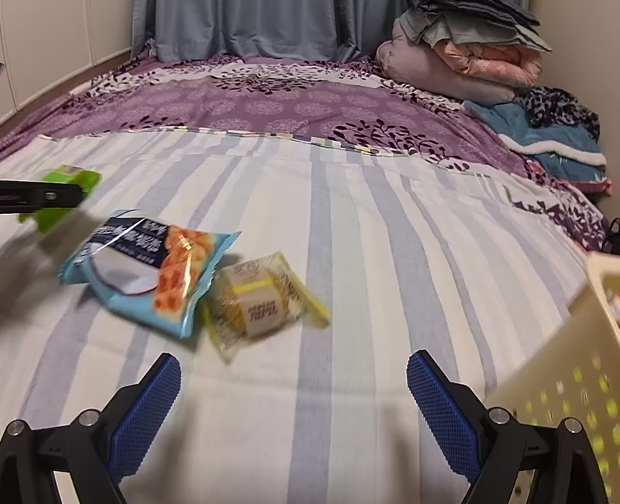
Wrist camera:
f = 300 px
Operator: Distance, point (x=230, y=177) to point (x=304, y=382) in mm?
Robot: 229
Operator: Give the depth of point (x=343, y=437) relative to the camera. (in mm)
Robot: 122
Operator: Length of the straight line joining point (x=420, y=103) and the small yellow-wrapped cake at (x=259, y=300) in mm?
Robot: 945
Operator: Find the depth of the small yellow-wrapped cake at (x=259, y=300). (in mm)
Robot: 150
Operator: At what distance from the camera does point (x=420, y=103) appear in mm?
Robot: 843
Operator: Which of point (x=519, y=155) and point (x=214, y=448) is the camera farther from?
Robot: point (x=519, y=155)
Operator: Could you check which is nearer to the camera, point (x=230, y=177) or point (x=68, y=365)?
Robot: point (x=68, y=365)
